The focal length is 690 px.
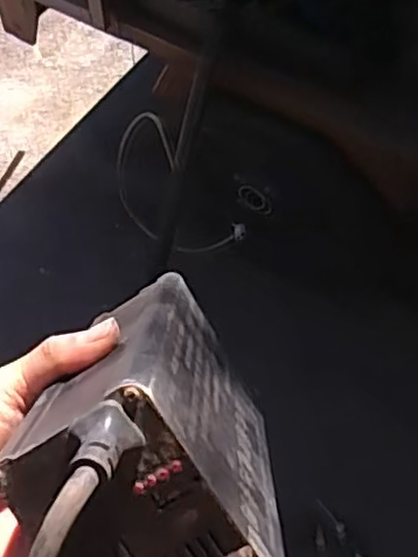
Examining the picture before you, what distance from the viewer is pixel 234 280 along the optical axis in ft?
5.456

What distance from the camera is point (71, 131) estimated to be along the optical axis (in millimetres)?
1728

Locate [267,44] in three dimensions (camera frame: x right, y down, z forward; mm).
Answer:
(100, -396, 1158)

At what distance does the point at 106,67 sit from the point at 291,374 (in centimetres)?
93.6

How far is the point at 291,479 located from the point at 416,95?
0.909 meters

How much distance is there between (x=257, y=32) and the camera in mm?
1150

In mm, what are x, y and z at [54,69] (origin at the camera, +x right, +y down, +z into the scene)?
(-414, -560, 1815)

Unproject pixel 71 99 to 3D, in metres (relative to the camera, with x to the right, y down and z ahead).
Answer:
(-0.356, -0.464, 1.764)

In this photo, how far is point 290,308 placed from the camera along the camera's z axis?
1.666m

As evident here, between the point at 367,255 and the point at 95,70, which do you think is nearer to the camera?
the point at 367,255

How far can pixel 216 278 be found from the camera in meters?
1.661

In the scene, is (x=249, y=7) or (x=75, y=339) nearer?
(x=75, y=339)

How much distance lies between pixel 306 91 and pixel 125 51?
0.838m

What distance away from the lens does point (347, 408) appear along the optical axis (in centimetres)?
161.7

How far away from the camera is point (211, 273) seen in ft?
5.428

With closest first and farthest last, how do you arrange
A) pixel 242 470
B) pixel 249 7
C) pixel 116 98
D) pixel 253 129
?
pixel 242 470, pixel 249 7, pixel 253 129, pixel 116 98

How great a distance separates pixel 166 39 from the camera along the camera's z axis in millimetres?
1216

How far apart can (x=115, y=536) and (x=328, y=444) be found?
4.662 feet

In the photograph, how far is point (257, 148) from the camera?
1320 millimetres

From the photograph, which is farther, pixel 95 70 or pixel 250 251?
pixel 95 70

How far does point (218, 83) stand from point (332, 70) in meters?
0.207

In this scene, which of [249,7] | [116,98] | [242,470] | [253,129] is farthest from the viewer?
[116,98]

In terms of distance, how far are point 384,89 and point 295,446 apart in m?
0.852
